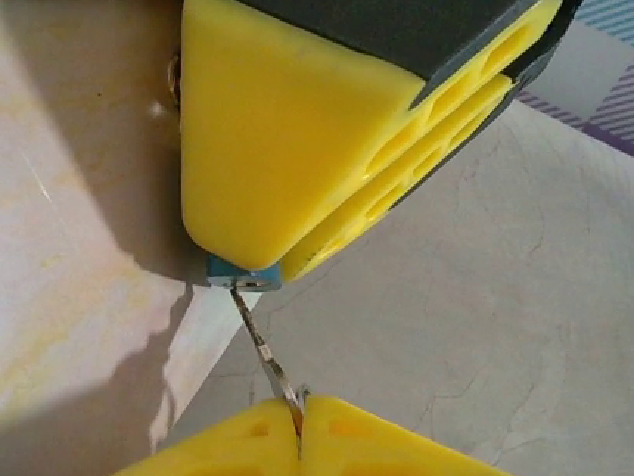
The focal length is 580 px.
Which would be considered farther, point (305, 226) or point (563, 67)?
point (563, 67)

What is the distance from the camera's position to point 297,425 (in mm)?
82

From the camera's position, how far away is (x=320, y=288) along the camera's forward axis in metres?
0.305

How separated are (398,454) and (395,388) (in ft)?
0.683

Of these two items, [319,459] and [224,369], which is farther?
[224,369]

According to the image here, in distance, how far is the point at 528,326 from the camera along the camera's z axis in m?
0.340

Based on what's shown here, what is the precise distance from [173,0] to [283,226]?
0.149 feet

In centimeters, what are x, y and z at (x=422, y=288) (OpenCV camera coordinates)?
(5.9, 2.8, 33.2)

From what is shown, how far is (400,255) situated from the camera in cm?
34.7

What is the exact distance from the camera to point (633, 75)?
60.5 cm

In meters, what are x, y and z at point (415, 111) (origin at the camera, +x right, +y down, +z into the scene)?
(0.013, -0.017, 0.077)

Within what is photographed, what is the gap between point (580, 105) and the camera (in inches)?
25.10

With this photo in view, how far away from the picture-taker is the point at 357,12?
0.239 ft

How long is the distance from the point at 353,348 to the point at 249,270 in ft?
0.637

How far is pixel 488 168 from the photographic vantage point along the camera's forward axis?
1.509 ft

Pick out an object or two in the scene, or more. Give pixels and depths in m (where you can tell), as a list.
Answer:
- tiny padlock (238, 277): 0.102 m
- thin dark key (264, 352)

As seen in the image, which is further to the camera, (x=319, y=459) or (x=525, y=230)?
(x=525, y=230)

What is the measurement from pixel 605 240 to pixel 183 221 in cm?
40.9
